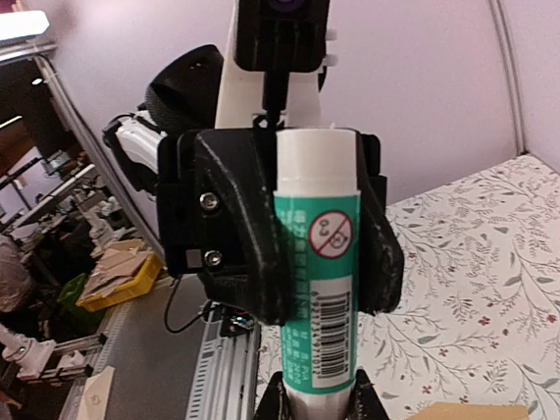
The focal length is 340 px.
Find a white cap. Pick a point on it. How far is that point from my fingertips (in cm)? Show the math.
Where the fingertips would meet: pixel (319, 384), depth ≈ 9.3 cm
White cap: pixel (317, 163), depth ≈ 6.7 cm
Ahead = object depth - fingertip depth = 6.7 - 9.3 = -2.6 cm
Right of the fingertips ≈ -0.1 cm
Down from the fingertips ≈ -6.2 cm
Distance = √(ahead² + right² + down²) = √((-2.6)² + (-0.1)² + (-6.2)²) = 6.7 cm
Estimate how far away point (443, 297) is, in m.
0.51
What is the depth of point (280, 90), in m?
0.13
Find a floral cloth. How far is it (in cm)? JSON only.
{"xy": [511, 317], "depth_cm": 42.3}
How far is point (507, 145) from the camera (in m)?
0.78
